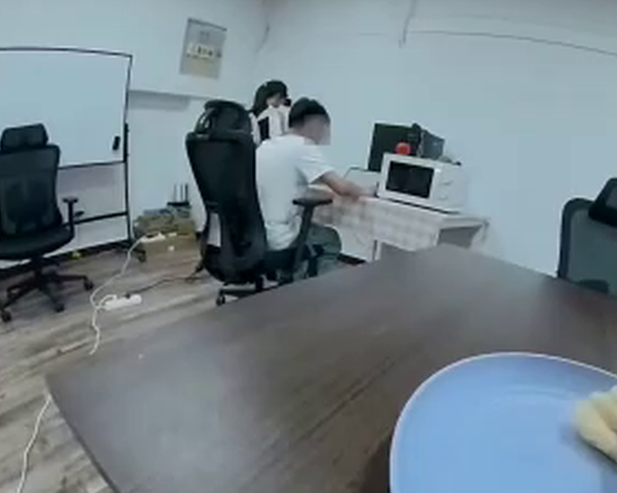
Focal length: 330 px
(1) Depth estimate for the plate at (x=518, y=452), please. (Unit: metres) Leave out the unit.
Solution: 0.15
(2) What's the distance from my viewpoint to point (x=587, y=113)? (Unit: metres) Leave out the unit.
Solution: 1.95
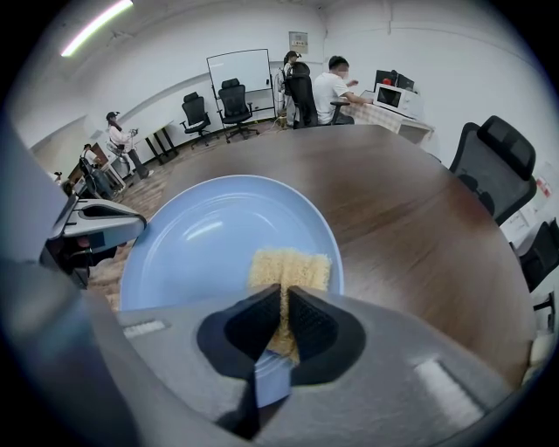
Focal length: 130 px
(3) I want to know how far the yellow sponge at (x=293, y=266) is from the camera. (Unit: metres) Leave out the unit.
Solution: 0.12
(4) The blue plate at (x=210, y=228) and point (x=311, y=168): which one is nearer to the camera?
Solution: blue plate at (x=210, y=228)
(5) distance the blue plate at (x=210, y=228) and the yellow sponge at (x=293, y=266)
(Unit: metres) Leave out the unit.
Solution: 0.13
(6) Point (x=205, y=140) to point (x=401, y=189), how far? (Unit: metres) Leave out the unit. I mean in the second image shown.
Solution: 3.74
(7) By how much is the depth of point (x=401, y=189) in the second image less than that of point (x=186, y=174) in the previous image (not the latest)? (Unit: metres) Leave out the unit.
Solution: 3.84
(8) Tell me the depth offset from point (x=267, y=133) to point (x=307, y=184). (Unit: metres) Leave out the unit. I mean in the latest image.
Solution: -2.33
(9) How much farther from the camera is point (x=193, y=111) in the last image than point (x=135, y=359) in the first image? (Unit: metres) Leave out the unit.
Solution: 1.82
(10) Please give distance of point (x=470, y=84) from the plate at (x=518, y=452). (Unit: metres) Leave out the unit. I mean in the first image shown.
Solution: 3.08
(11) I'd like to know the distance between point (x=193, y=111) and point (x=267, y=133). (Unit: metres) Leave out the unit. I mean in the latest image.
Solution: 1.78
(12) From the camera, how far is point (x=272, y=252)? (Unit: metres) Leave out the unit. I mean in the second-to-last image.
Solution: 1.87
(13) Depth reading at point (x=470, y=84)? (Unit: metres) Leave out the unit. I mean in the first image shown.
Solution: 2.58
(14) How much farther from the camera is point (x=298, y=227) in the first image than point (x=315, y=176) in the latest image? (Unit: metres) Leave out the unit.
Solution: 1.70
